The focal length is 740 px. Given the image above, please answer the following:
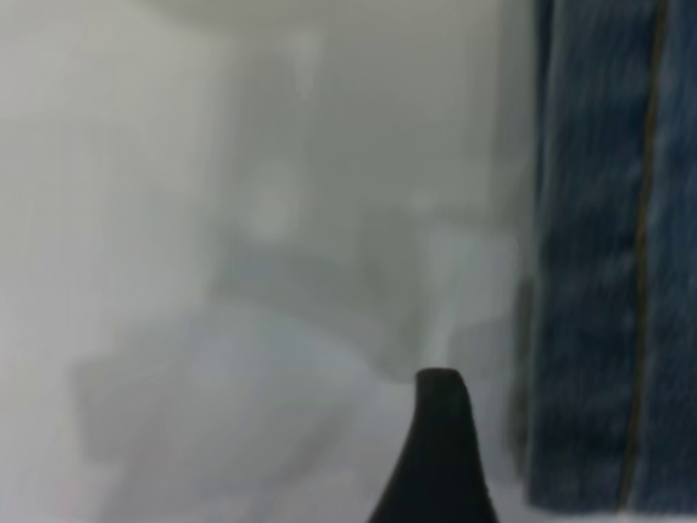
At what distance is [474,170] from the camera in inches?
5.20

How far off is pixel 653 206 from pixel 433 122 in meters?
0.04

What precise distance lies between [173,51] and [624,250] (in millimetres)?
80

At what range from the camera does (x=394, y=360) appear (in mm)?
146

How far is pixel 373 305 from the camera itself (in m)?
0.14

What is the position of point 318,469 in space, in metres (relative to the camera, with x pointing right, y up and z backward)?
(-0.006, -0.043, -0.154)

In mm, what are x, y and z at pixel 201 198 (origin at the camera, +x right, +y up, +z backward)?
(-25, 11, -129)

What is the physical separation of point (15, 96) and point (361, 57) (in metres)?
0.06

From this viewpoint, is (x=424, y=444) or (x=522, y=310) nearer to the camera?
(x=424, y=444)

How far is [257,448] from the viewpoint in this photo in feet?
0.50

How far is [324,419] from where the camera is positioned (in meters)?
0.15

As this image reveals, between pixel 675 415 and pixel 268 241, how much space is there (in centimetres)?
7.6

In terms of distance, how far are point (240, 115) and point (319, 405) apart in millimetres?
60

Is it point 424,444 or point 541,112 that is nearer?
point 424,444

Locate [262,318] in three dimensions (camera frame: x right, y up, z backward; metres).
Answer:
(-0.016, -0.011, -0.141)

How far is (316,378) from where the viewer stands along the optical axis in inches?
5.77

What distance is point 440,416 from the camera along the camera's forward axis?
4.21 inches

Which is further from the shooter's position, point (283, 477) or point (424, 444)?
point (283, 477)

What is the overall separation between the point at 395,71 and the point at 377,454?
77 millimetres

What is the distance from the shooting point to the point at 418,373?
4.88 inches

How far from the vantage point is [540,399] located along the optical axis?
134 mm
